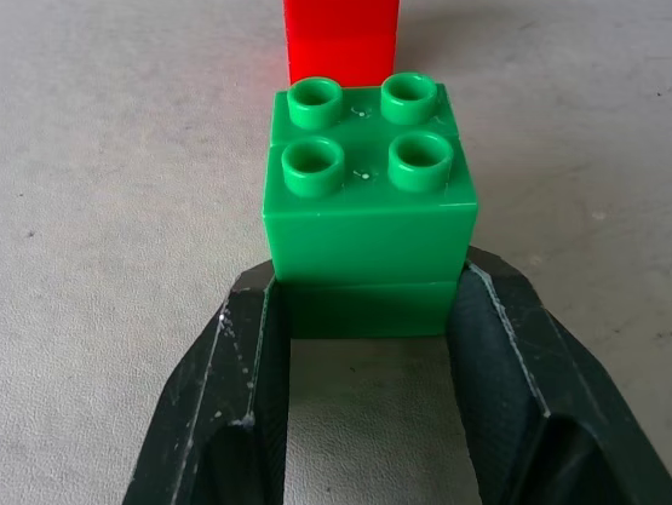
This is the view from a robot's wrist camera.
The camera is separated from the point at x=49, y=313 by 10.5 cm.
The point at x=61, y=239 is at a depth of 11.8 cm.
Seen from the camera, the green cube seen at x=368, y=211 lies at a depth of 7.3 cm.
The distance from the camera to the point at x=590, y=233 exceeds that to the point at x=50, y=445 by 2.9 cm.
The point at x=80, y=139 appears at a camera distance of 14.3 cm.
For the point at x=564, y=57 versus the point at x=579, y=150, the deeper object is the point at x=564, y=57.
